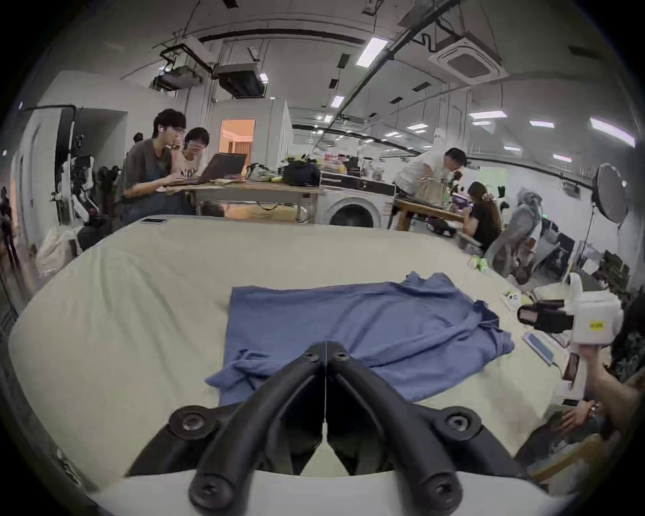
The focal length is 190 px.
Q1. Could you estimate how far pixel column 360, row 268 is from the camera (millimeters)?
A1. 613

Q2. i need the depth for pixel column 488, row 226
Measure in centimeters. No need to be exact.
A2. 114

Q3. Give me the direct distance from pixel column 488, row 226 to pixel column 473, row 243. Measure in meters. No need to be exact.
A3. 0.27

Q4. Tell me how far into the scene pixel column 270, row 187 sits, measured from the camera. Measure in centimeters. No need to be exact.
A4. 104

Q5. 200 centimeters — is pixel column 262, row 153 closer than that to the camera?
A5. No.

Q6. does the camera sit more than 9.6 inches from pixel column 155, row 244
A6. Yes.

